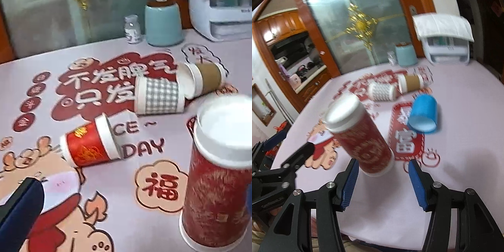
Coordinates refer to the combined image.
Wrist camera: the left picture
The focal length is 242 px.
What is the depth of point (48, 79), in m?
0.631
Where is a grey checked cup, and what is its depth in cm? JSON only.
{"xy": [158, 95], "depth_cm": 42.0}
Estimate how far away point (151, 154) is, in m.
0.378
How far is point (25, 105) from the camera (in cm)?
54.0
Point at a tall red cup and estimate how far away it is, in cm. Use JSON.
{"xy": [223, 180], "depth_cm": 16.8}
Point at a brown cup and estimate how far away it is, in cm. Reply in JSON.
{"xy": [203, 79], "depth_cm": 45.4}
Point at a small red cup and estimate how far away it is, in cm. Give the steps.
Pixel: (91, 146)
Endpoints: (81, 126), (98, 164)
Apparent size = √((98 - 81)² + (164 - 126)²) = 42 px
Physical size ≈ 6.2 cm
Depth = focal length · physical size / apparent size = 242 · 6.2 / 42 = 35.7 cm
